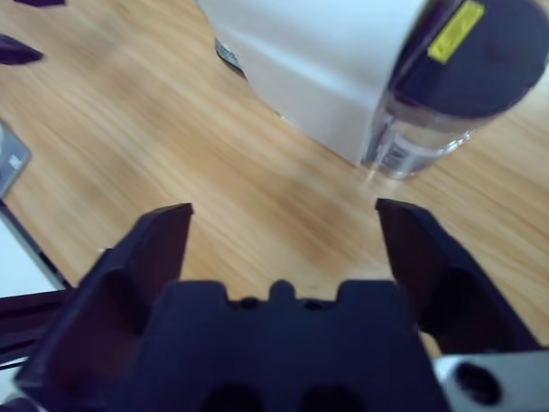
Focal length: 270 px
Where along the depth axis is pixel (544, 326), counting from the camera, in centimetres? Its depth is about 26.1 cm.
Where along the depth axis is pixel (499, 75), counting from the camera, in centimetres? Its depth is about 15.9 cm.
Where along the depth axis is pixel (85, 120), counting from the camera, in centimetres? Its depth is about 44.4 cm.
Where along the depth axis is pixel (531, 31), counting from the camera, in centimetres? Its depth is about 15.9 cm.
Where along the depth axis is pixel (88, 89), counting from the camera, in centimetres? Its depth is about 45.4 cm.
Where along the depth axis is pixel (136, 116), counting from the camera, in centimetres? Its depth is about 42.3 cm.
